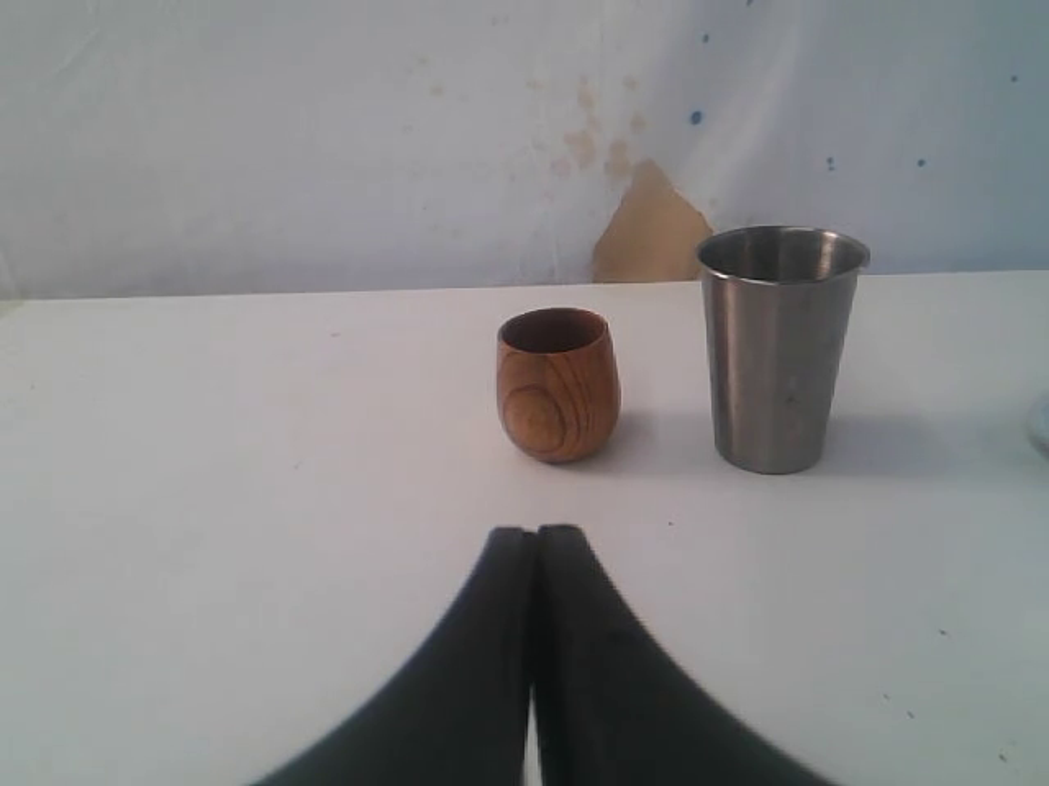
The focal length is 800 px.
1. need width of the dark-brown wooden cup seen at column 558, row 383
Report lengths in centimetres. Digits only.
7.0
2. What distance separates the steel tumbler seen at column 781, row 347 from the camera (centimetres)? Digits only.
40.8
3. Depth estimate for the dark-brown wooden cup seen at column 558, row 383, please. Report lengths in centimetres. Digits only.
44.3
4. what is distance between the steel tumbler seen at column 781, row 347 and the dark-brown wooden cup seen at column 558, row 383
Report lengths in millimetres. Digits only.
118
